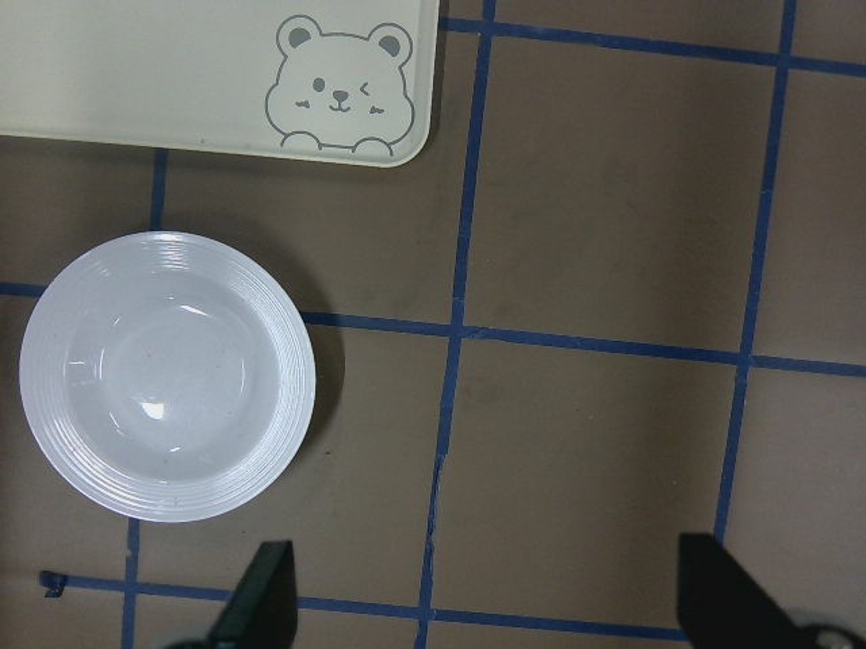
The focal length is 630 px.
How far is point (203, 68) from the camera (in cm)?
48.8
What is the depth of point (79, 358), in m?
0.488
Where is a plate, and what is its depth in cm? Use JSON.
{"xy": [169, 371], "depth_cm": 50.4}
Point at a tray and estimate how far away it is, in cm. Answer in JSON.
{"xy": [307, 80], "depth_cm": 49.0}
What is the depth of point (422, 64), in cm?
49.1
